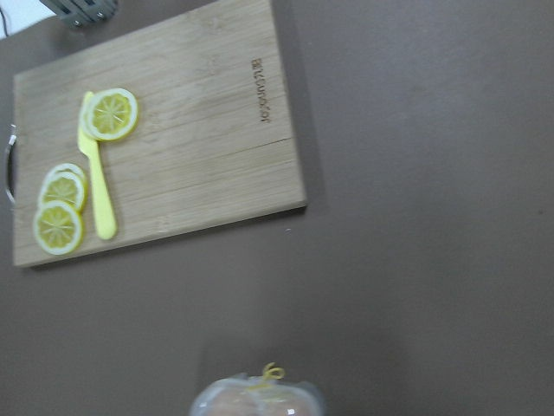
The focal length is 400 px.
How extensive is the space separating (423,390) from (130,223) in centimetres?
31.1

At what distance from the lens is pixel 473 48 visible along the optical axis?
1.187ft

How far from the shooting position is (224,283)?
0.387 metres

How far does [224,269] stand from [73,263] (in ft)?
0.588

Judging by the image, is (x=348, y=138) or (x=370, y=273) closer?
(x=370, y=273)

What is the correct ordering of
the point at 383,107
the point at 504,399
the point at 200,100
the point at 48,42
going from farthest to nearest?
the point at 48,42
the point at 200,100
the point at 383,107
the point at 504,399

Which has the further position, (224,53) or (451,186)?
(224,53)

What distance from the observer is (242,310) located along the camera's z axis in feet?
1.238

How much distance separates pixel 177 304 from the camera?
0.397 metres

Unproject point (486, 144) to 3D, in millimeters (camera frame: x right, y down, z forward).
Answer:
(180, -54, 345)

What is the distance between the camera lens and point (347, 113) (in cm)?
38.3

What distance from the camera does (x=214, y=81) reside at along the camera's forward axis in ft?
1.348

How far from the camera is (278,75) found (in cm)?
39.1

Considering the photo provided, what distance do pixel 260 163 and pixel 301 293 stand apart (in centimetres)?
12.7

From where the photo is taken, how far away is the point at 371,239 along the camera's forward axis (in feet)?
1.170

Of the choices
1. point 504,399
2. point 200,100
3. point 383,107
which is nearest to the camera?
point 504,399

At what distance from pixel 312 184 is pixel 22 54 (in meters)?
0.429

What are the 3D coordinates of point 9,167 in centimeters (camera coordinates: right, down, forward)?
(-32.8, -4.8, 48.7)

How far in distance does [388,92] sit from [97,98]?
30.5 cm

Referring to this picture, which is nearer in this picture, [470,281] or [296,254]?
[470,281]

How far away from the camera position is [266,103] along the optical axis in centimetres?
38.9

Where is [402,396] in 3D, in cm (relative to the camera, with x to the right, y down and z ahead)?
(10.2, 15.6, 32.8)

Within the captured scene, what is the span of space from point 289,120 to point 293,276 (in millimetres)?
147
